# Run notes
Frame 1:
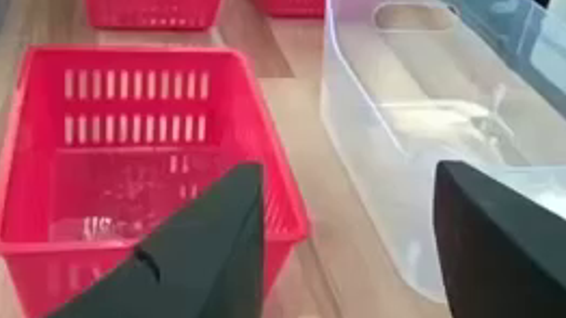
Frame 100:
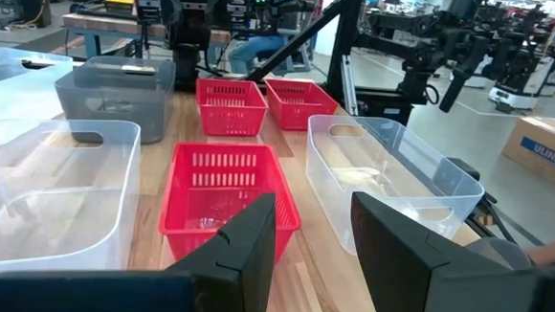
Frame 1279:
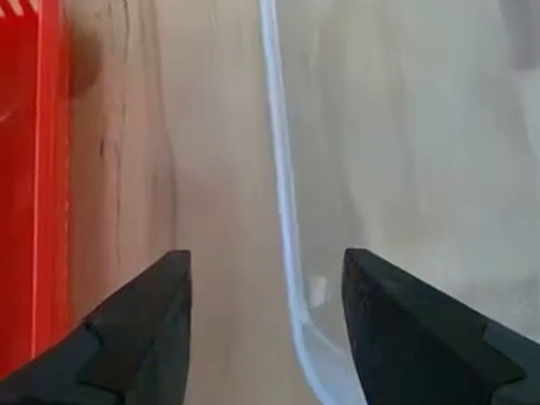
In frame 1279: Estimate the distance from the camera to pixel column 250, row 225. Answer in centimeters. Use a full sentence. The distance between the lens and pixel column 250, row 225 is 19 centimetres.
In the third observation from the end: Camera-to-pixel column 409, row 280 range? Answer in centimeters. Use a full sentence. Pixel column 409, row 280 lies at roughly 34 centimetres from the camera.
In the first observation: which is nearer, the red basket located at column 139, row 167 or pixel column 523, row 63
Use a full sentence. When the red basket located at column 139, row 167 and pixel column 523, row 63 are compared by distance to the camera, the closer is the red basket located at column 139, row 167.
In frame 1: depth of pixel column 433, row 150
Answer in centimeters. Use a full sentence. The estimated depth of pixel column 433, row 150 from the camera is 44 centimetres.
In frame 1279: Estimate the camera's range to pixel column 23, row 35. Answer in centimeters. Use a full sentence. The distance from the camera to pixel column 23, row 35 comes out to 20 centimetres.
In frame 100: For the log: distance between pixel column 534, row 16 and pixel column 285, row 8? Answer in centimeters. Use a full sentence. distance from pixel column 534, row 16 to pixel column 285, row 8 is roughly 402 centimetres
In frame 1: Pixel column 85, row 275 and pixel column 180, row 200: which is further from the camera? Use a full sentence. In terms of distance to the camera, between pixel column 85, row 275 and pixel column 180, row 200 the larger belongs to pixel column 180, row 200.
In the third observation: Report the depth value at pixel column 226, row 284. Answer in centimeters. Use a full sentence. In camera coordinates, pixel column 226, row 284 has a depth of 19 centimetres.
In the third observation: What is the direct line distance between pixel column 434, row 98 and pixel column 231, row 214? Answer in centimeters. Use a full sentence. The vector from pixel column 434, row 98 to pixel column 231, row 214 has a length of 8 centimetres.
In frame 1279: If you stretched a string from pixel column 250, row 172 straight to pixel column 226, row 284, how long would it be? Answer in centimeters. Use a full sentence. Pixel column 250, row 172 and pixel column 226, row 284 are 4 centimetres apart.
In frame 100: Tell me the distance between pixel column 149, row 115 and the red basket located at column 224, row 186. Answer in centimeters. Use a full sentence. The actual distance between pixel column 149, row 115 and the red basket located at column 224, row 186 is close to 16 centimetres.
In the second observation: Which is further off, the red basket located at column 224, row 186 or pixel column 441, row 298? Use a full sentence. Of the red basket located at column 224, row 186 and pixel column 441, row 298, the one farther from the camera is the red basket located at column 224, row 186.
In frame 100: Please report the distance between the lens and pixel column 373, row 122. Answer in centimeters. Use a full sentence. The estimated depth of pixel column 373, row 122 from the camera is 46 centimetres.
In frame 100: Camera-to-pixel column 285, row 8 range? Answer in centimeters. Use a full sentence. Along the camera's viewing axis, pixel column 285, row 8 is 58 centimetres out.
